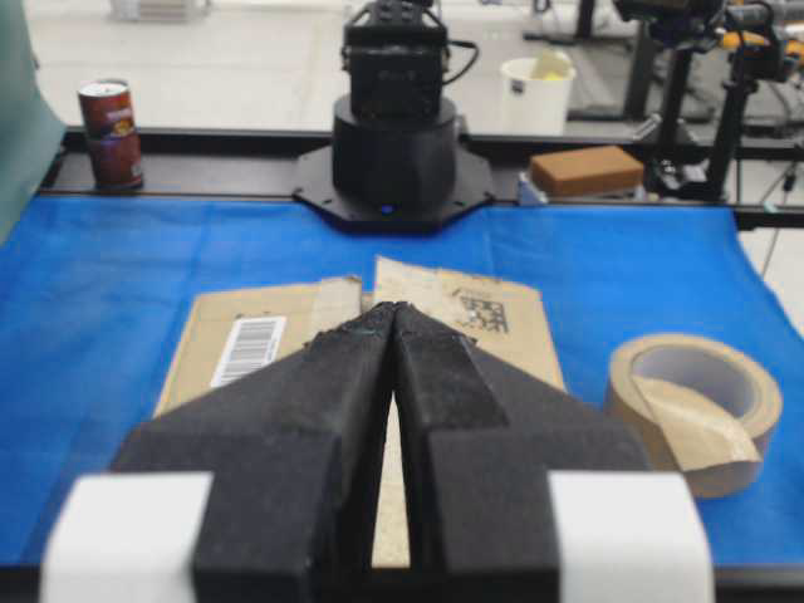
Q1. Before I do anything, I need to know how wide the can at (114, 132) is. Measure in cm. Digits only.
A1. 5.2

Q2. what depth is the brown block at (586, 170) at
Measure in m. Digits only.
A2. 0.824

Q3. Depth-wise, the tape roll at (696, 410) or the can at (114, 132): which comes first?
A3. tape roll

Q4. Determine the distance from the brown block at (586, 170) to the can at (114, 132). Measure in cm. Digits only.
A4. 48.9

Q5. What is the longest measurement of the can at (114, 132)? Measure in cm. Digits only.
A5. 11.4

